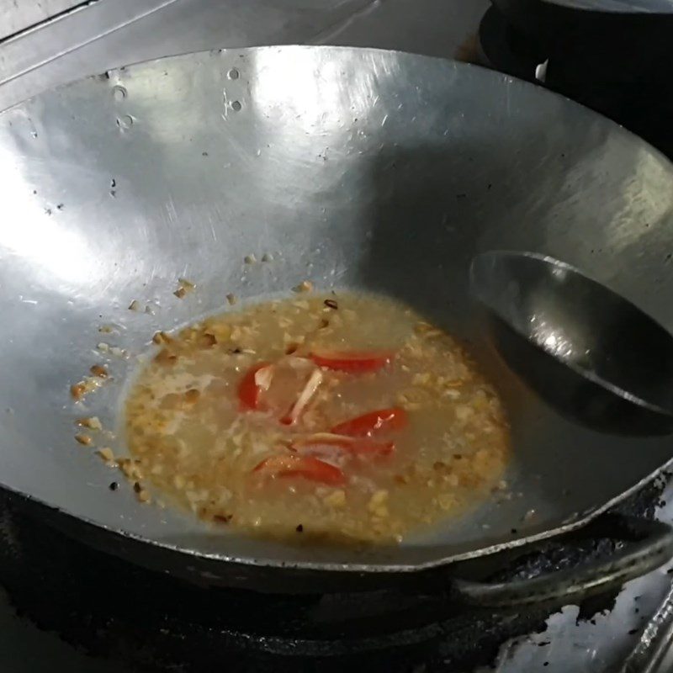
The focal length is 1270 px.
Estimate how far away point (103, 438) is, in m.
0.696
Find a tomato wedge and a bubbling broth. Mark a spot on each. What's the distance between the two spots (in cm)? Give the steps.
Tomato wedge: pixel (344, 444), depth ~ 69.9 cm
Bubbling broth: pixel (317, 421), depth ~ 71.4 cm
Gap in the image plane ~ 1.9 cm
Depth gap = 71.4 - 69.9 = 1.5 cm
Straight-line distance = sqrt(gap in the image plane**2 + depth gap**2) = sqrt(1.9**2 + 1.5**2) = 2.4 cm
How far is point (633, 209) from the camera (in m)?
0.707
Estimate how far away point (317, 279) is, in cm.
79.9
